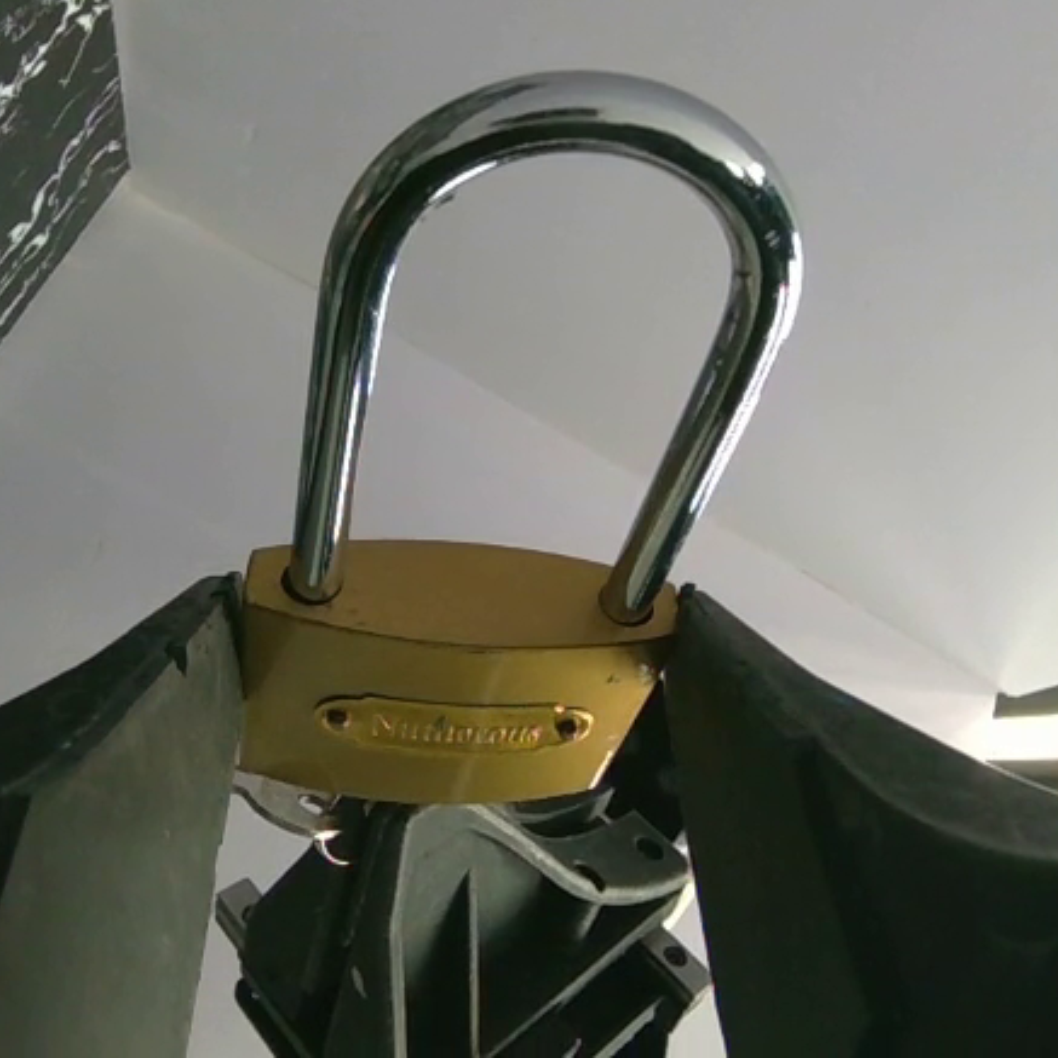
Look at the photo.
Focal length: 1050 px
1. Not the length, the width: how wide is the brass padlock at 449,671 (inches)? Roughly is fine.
2
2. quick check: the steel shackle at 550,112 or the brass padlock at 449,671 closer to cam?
steel shackle
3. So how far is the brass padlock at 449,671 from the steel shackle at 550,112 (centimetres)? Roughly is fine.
7
